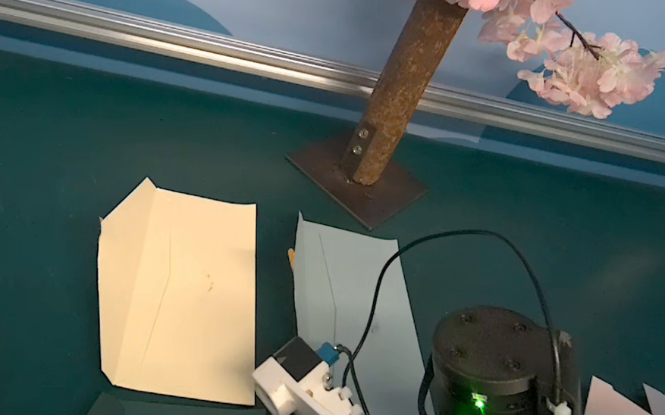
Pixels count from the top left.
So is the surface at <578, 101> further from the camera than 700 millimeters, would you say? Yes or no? no
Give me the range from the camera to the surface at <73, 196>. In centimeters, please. About 46.4 centimeters from the camera.
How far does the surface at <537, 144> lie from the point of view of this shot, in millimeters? Approximately 806 millimeters.
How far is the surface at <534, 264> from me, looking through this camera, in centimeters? Approximately 64.3 centimeters.
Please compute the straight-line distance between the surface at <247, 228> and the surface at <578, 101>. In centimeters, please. Estimated: 35.1 centimeters.
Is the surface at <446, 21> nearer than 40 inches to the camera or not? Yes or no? yes
